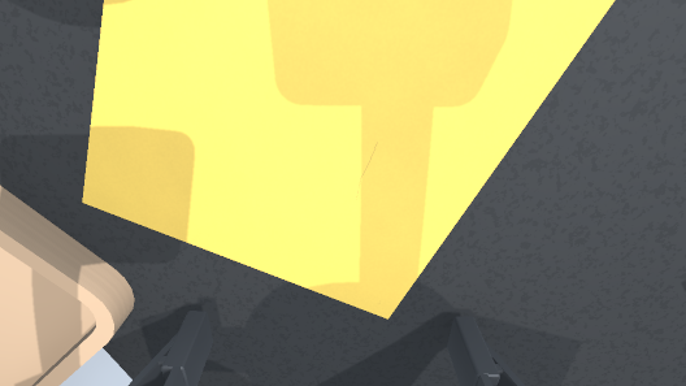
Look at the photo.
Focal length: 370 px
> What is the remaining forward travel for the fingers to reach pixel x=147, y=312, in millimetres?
10 millimetres.
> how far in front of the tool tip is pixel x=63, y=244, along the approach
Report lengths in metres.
0.006 metres.
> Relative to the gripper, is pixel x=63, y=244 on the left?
Yes.
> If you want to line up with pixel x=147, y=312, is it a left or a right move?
Left.
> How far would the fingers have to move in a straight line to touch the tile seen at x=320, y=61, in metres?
0.090 metres.
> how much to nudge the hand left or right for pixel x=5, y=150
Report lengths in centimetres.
10.2 centimetres left.
